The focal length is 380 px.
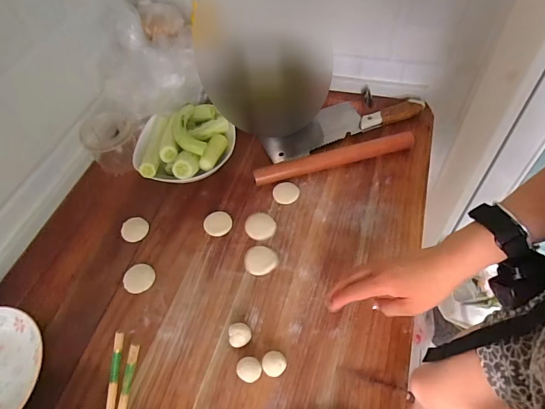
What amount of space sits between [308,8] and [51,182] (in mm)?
569

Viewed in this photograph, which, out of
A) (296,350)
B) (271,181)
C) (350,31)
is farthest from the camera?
(350,31)

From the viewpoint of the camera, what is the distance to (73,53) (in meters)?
0.645

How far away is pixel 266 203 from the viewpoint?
0.622 meters

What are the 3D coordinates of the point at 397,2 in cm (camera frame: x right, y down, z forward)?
(21.3, -34.4, 63.8)

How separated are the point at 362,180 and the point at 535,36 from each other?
1.257ft

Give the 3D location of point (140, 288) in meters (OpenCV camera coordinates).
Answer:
(-0.191, 0.121, 0.542)

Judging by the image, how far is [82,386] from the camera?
0.460m

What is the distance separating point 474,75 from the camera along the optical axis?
70.3cm

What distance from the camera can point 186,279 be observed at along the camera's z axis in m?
0.549

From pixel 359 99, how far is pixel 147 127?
412mm

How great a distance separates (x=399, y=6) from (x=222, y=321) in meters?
0.589

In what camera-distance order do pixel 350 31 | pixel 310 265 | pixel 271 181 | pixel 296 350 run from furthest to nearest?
1. pixel 350 31
2. pixel 271 181
3. pixel 310 265
4. pixel 296 350

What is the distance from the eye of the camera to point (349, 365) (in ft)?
1.511

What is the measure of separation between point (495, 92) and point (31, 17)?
2.698ft

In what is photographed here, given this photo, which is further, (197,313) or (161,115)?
(161,115)

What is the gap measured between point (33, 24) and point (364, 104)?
581 millimetres

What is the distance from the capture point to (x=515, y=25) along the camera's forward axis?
628mm

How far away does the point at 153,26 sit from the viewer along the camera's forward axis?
68.2cm

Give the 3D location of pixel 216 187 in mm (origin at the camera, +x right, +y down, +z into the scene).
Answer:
(-97, -29, 648)

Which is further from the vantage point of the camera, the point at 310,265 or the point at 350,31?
the point at 350,31

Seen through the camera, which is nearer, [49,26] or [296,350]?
[296,350]

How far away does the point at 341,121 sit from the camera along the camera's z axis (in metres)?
0.714
